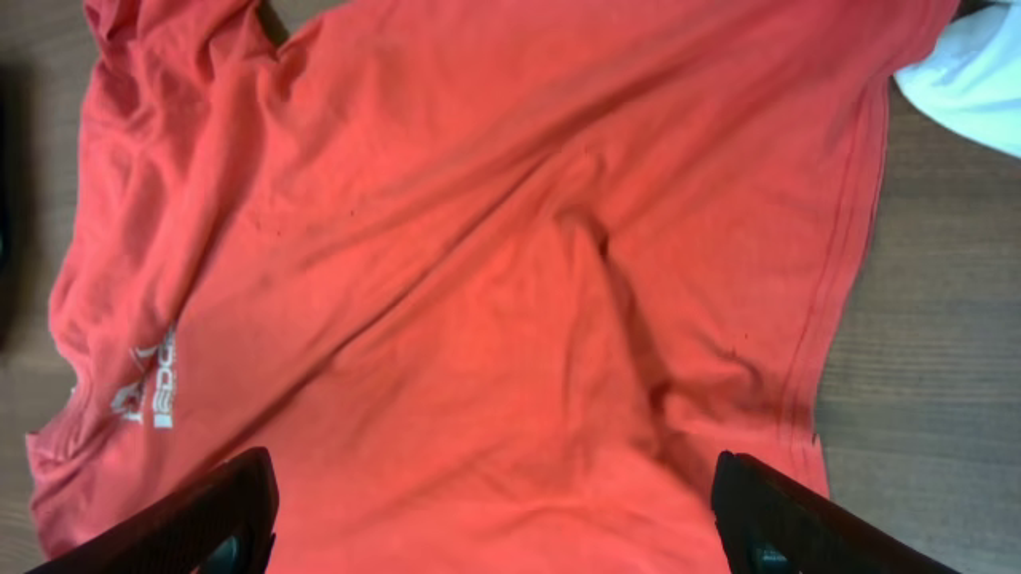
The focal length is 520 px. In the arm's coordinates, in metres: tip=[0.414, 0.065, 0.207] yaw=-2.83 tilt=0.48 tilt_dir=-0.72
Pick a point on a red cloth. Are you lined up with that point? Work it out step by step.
Red cloth: at (476, 222)
Going straight down, the gripper lands at: (602, 338)
Gap right in the picture: about -0.079 m
Gap up in the picture: about 0.069 m
Picture right, in the arm's axes = (cos(yaw), sin(yaw)) = (cos(-2.83), sin(-2.83)) = (-0.952, -0.307)
Picture up, in the arm's axes = (-sin(yaw), cos(yaw)) = (0.307, -0.952)
Move = gap right * picture right + gap up * picture up = -0.079 * (-0.952, -0.307) + 0.069 * (0.307, -0.952) = (0.096, -0.041) m
Goal = tip + move = (0.414, 0.065) + (0.096, -0.041) = (0.510, 0.024) m
Length of the move = sqrt(0.096^2 + (-0.041)^2) = 0.104 m
Lined up (within 0.02 m)? 0.104 >= 0.02, so no
